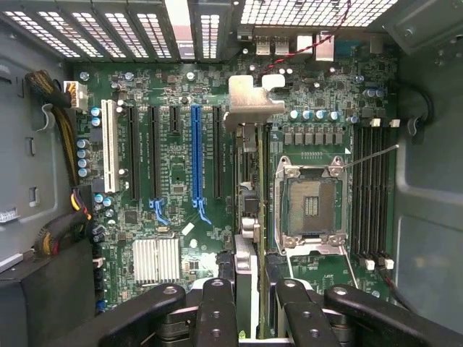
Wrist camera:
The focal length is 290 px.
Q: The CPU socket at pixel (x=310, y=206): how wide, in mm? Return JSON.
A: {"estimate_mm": 77}
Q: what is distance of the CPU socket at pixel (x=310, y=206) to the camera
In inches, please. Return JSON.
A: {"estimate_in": 11.5}
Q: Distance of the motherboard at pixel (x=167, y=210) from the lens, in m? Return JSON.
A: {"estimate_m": 0.283}
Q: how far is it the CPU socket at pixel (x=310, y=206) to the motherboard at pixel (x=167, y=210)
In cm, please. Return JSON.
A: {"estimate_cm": 14.5}
